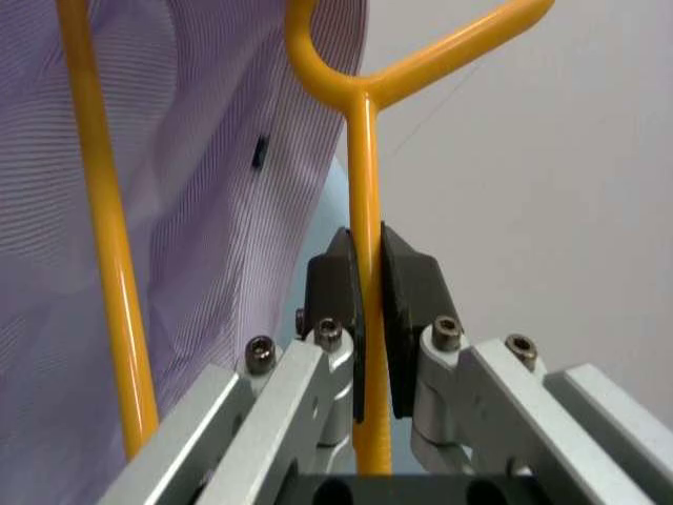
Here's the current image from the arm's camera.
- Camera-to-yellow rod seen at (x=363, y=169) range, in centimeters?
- 12.6 cm.
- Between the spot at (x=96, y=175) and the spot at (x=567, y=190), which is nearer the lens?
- The spot at (x=96, y=175).
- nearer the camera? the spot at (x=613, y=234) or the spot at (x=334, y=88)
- The spot at (x=334, y=88).
